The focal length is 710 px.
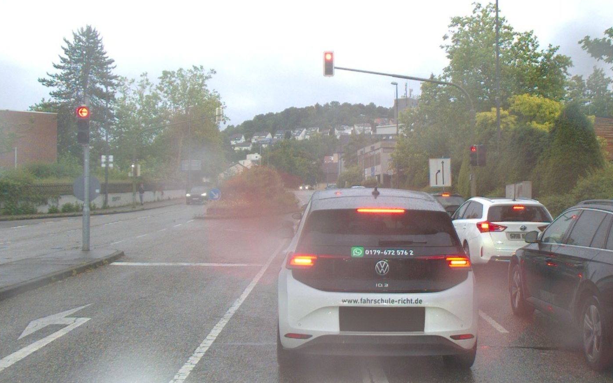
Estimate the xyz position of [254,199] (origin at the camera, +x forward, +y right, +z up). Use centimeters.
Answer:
(3823, -279, -42)

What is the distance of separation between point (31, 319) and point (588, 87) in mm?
75968

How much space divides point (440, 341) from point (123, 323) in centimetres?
415

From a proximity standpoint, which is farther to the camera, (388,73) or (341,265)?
(388,73)

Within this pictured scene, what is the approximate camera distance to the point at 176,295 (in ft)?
35.3

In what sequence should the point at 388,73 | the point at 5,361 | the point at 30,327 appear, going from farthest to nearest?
the point at 388,73
the point at 30,327
the point at 5,361

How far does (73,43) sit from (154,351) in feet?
263

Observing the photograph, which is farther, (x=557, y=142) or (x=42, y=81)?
(x=42, y=81)

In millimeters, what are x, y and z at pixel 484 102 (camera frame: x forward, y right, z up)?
(52787, 13404, 6394)

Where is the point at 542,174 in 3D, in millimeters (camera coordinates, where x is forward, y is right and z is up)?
(26772, 9030, 610)

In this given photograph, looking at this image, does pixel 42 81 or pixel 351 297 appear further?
pixel 42 81

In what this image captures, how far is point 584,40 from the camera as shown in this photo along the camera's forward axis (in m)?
15.1

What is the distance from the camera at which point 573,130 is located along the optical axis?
25.5 m

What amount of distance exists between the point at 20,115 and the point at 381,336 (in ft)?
263

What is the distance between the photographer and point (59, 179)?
174 ft

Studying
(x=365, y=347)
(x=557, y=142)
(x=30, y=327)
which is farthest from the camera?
(x=557, y=142)

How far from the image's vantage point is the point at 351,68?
96.7ft

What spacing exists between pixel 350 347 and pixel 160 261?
10.4 meters

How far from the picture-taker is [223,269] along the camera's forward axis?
14201 millimetres

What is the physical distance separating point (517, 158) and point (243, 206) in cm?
1412

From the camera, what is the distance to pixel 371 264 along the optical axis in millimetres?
5758

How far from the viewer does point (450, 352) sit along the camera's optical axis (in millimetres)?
5747

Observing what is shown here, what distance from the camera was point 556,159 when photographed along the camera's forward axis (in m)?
25.6
